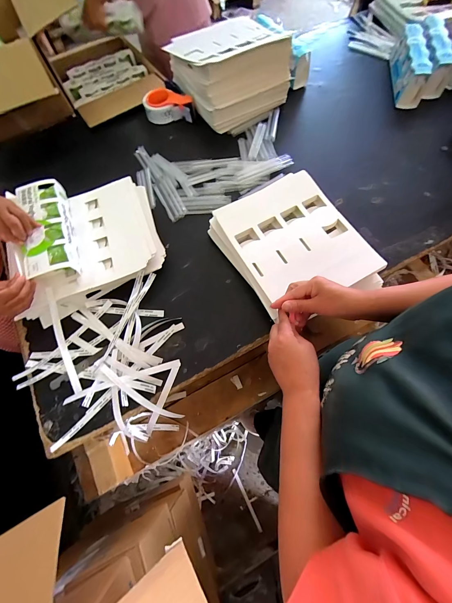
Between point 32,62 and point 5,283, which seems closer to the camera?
point 5,283

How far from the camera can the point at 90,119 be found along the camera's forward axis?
898 mm

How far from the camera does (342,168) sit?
75.6cm

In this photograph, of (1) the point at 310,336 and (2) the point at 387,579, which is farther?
(1) the point at 310,336

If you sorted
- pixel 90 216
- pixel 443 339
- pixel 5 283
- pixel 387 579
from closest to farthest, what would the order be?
pixel 387 579
pixel 443 339
pixel 5 283
pixel 90 216

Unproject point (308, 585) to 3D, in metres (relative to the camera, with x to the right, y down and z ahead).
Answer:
(0.066, 0.227, 0.206)

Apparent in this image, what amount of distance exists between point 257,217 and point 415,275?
1.430ft

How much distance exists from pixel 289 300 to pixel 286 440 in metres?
0.202

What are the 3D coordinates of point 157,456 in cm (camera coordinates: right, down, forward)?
(-16.6, 37.3, 62.3)

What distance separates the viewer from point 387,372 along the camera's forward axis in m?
0.243

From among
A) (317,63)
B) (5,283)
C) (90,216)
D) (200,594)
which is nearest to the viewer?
(200,594)

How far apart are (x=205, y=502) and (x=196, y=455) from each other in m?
0.189

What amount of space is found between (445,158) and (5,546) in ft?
4.187

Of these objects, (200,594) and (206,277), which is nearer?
(200,594)

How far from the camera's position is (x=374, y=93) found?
86.9cm

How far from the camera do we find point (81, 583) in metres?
0.437

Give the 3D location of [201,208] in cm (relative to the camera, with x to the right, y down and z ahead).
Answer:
(-6.7, -25.8, 71.5)

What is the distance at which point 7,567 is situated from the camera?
0.348m

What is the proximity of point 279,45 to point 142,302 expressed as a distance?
0.767 metres

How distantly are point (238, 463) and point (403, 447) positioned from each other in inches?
47.12

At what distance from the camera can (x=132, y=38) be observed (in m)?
1.047

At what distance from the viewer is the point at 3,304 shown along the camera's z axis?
1.667 feet

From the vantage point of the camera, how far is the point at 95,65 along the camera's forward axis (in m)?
1.022
